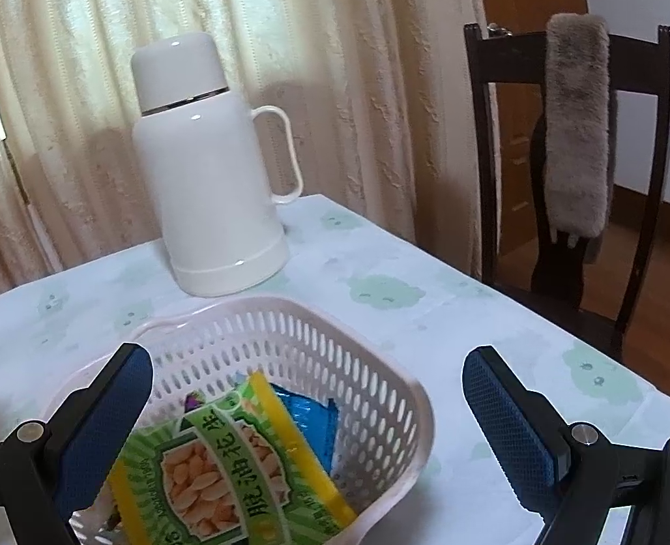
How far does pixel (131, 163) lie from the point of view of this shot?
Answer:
About 82.1 cm.
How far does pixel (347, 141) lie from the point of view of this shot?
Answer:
About 100.8 cm.
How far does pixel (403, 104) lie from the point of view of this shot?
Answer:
About 106.7 cm.
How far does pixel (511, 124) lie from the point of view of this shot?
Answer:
About 136.6 cm.
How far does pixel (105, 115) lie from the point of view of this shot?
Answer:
About 75.6 cm.
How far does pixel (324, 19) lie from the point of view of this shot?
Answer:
About 82.5 cm.
